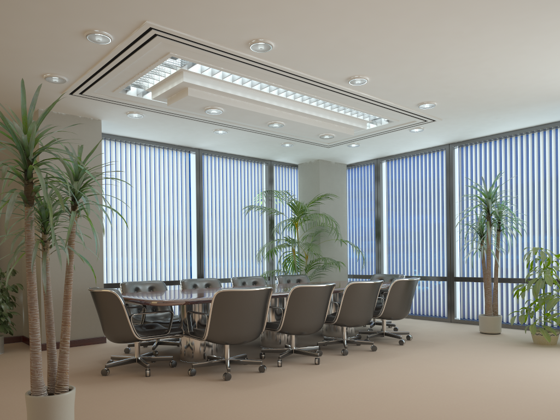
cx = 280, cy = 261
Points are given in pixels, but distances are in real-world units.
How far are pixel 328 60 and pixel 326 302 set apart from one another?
244cm

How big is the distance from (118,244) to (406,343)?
4.53 meters

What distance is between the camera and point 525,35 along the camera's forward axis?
166 inches

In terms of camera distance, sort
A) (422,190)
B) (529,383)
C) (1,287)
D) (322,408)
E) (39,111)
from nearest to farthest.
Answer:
1. (322,408)
2. (529,383)
3. (1,287)
4. (39,111)
5. (422,190)

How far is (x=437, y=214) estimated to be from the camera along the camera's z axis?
27.8ft

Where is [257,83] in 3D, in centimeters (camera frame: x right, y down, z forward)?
(-24, -196, 532)

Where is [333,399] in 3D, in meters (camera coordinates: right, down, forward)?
(0.42, 1.10, 3.82)

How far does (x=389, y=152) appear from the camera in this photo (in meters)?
8.80

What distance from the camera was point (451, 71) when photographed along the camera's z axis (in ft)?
16.4

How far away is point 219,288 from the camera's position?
617 centimetres

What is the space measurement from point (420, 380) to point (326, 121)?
3.64m

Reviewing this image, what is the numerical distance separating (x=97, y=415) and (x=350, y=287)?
3.00 m

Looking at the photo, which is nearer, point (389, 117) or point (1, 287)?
point (1, 287)

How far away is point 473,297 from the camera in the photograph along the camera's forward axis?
8.06 metres

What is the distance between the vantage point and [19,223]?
6.75 m

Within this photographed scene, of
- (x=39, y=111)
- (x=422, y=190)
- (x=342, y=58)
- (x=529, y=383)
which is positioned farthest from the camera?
(x=422, y=190)

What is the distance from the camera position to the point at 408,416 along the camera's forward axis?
3393mm

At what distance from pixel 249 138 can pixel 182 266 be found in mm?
2436

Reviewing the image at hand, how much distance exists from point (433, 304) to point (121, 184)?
5.67m

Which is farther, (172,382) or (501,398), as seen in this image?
(172,382)

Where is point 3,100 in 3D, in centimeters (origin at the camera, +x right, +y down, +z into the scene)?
(-328, -191, 572)

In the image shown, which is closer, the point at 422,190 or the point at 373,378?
the point at 373,378

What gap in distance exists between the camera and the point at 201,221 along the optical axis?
836 cm
